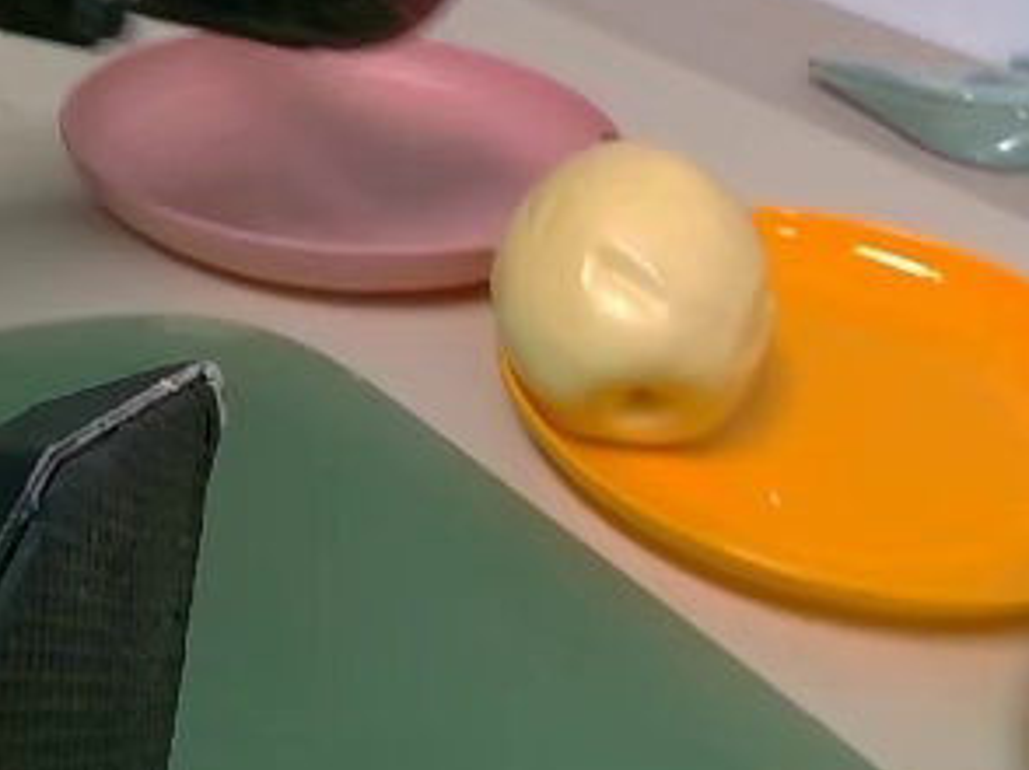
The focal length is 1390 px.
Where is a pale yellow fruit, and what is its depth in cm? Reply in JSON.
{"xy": [635, 302], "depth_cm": 33.8}
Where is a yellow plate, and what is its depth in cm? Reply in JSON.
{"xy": [953, 449], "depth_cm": 38.6}
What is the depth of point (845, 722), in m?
0.289
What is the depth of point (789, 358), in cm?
41.8
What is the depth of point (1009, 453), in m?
0.386
